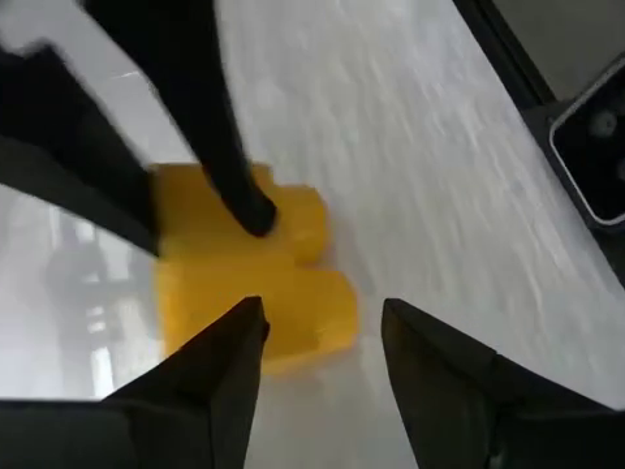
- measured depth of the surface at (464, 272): 15.9 centimetres
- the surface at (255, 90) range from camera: 19.1 centimetres
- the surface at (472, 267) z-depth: 16.0 centimetres
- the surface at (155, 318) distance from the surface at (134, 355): 1.5 centimetres
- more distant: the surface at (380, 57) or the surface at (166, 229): the surface at (380, 57)
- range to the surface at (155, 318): 15.1 centimetres
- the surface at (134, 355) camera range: 14.6 centimetres
